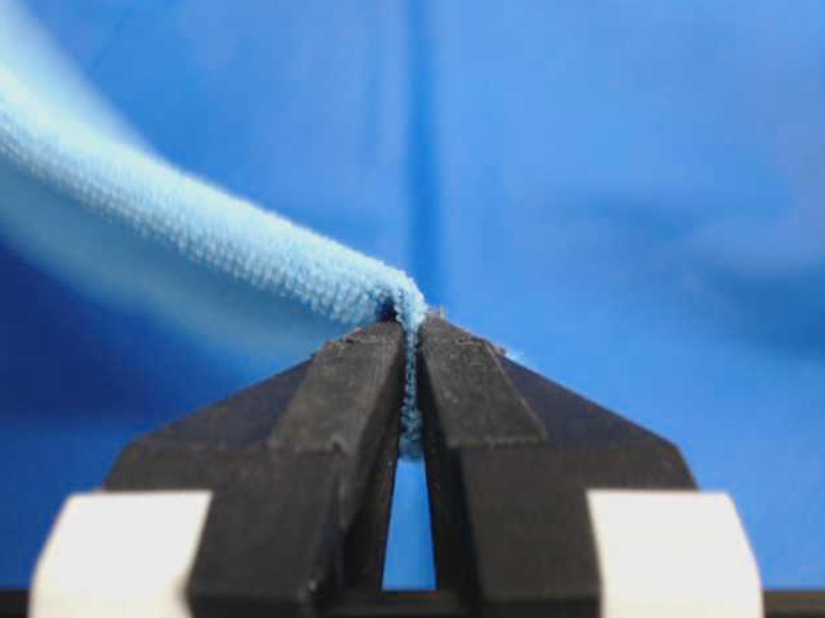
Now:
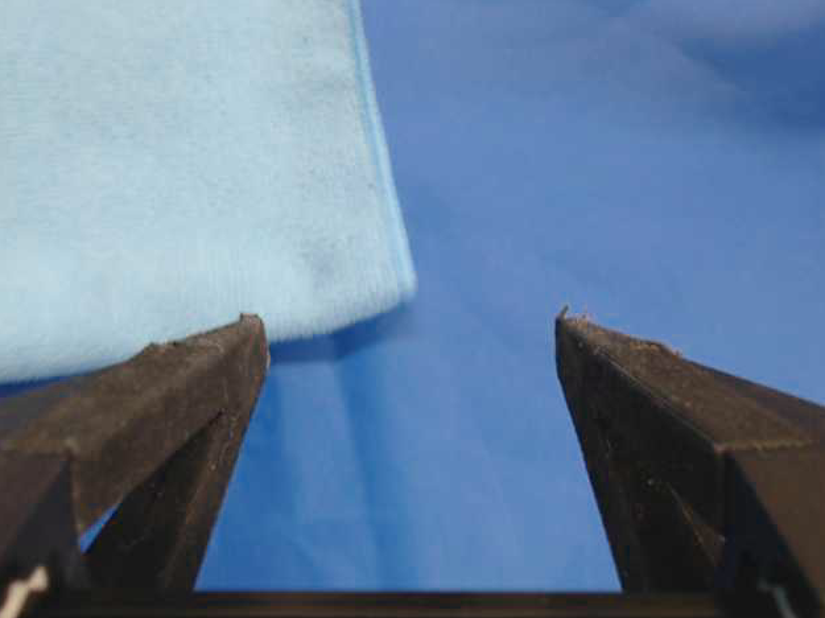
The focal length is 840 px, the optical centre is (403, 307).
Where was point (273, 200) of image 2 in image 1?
hidden
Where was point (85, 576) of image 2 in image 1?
on the gripper
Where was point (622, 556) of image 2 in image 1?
on the gripper
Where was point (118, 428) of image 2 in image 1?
on the gripper
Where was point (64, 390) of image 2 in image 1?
on the gripper
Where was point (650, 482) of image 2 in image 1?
on the gripper
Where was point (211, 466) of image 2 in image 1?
on the gripper
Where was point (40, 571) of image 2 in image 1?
on the gripper
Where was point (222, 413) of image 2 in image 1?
on the gripper
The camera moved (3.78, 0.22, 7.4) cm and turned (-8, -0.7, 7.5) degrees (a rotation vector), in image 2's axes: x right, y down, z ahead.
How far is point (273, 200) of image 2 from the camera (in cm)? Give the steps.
Match in image 1: hidden, so can't triangulate
Depth ≈ 27.1 cm
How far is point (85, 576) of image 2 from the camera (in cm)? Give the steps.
Match in image 1: it moves with the camera, so can't triangulate
Depth ≈ 9.6 cm
